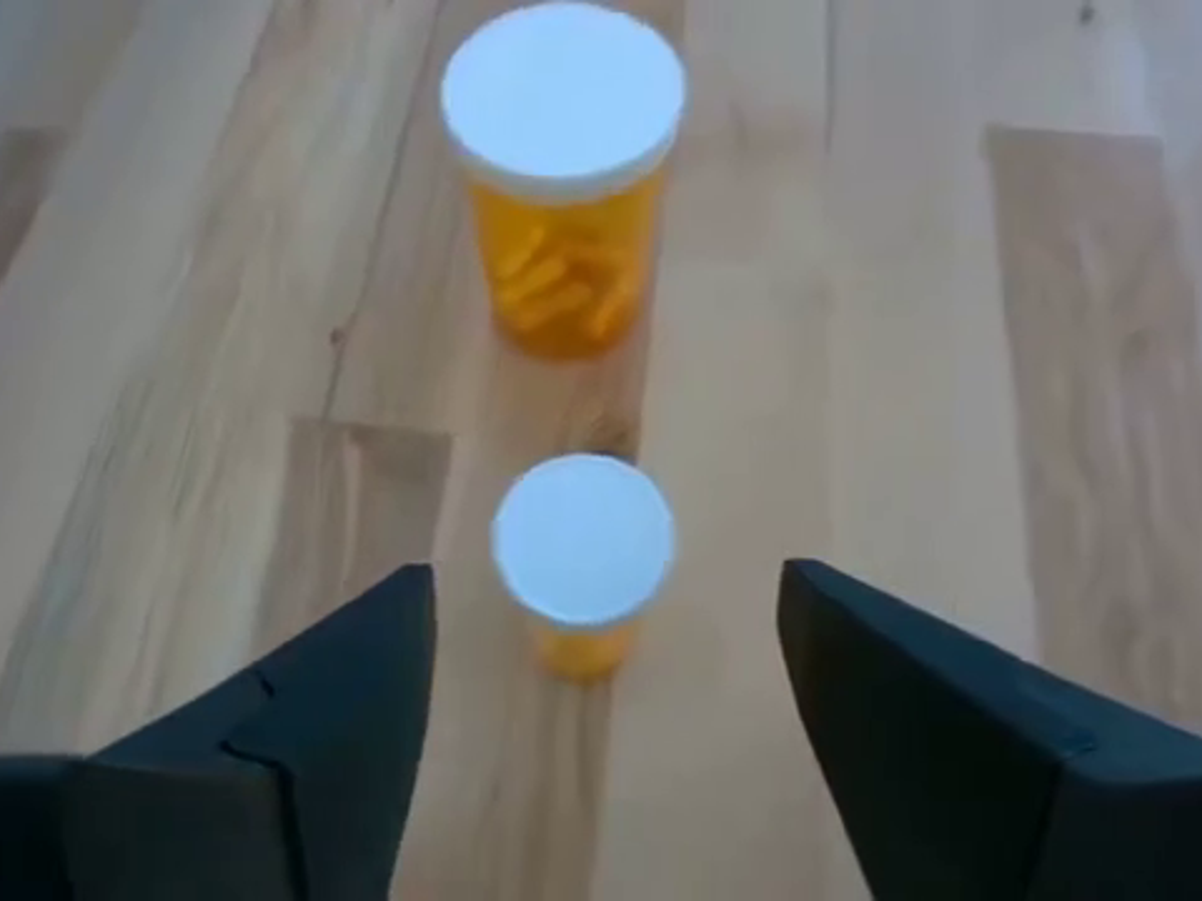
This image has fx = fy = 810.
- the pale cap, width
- Looks like 1.0 inches.
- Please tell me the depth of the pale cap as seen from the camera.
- About 4.7 inches.
